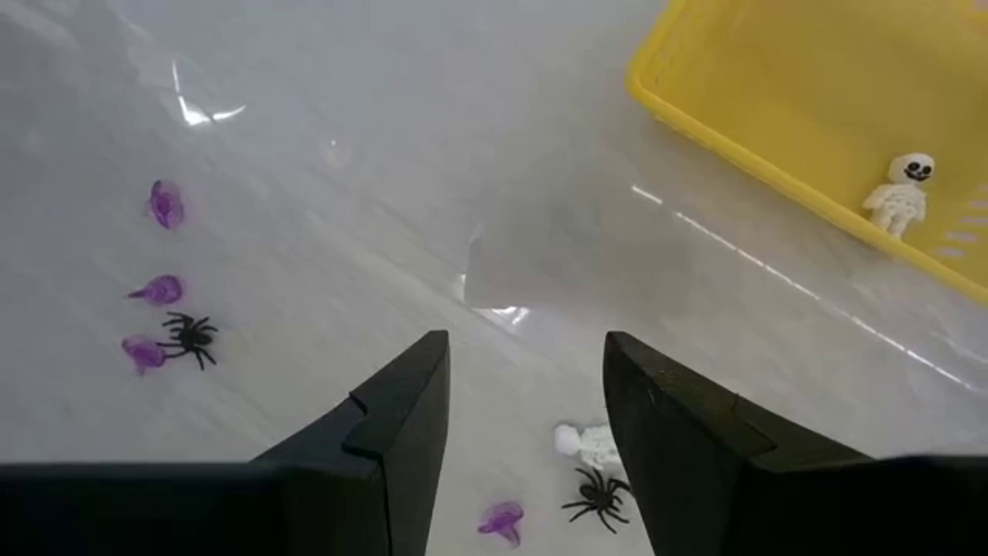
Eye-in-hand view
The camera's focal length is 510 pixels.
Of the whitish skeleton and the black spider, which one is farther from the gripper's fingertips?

black spider

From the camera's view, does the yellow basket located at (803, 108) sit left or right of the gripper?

right

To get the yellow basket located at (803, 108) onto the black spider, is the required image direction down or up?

down

